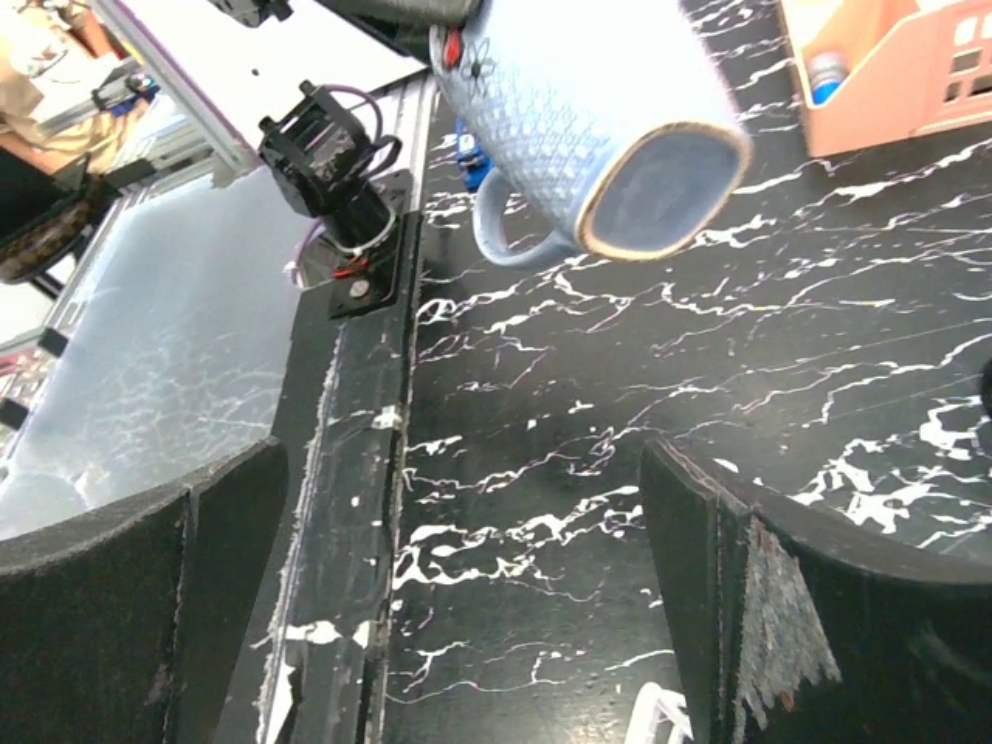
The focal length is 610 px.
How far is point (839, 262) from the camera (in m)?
0.388
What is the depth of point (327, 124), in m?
0.498
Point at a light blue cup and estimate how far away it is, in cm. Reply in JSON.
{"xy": [597, 104], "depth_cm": 13.9}
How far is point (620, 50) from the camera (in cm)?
14.1
